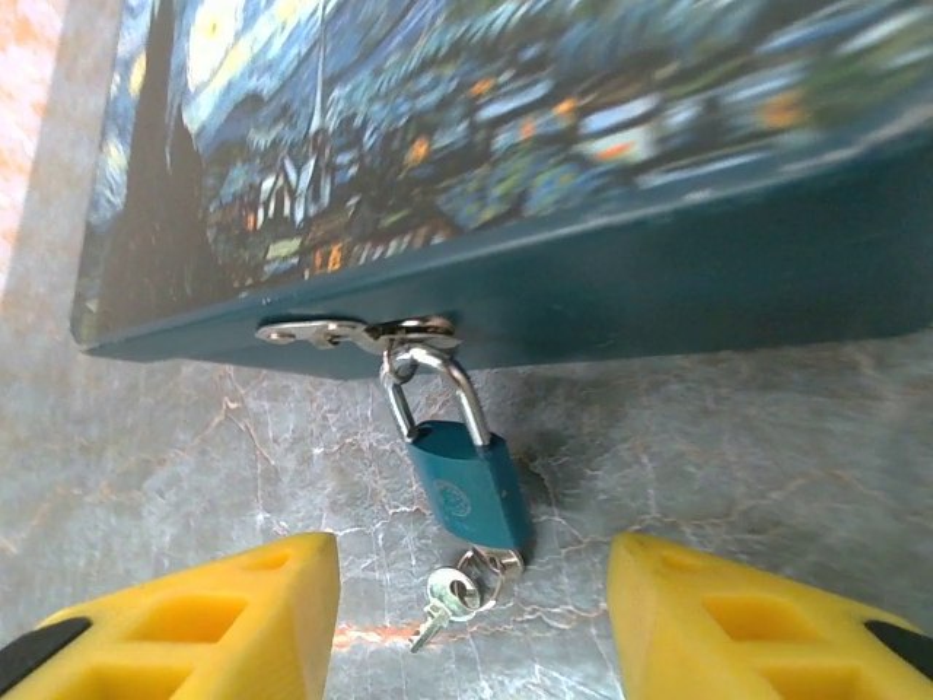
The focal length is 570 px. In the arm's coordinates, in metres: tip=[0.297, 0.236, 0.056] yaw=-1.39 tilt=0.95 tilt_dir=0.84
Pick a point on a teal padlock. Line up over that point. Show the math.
Teal padlock: pixel (467, 489)
Where the gripper would land: (595, 542)
Error right in the picture ≈ -0.015 m
Error up in the picture ≈ 0.011 m
Picture right, in the arm's axes = (cos(yaw), sin(yaw)) = (cos(-1.39), sin(-1.39)) = (0.180, -0.984)
Picture up, in the arm's axes = (-sin(yaw), cos(yaw)) = (0.984, 0.180)
Move = error right × picture right + error up × picture up = -0.015 × (0.180, -0.984) + 0.011 × (0.984, 0.180) = (0.008, 0.017) m
New position = tip + move = (0.297, 0.236) + (0.008, 0.017) = (0.305, 0.253) m
Distance to move = √(0.008² + 0.017²) = 0.019 m
Lined up already (within 0.02 m)? 0.019 < 0.02, so yes
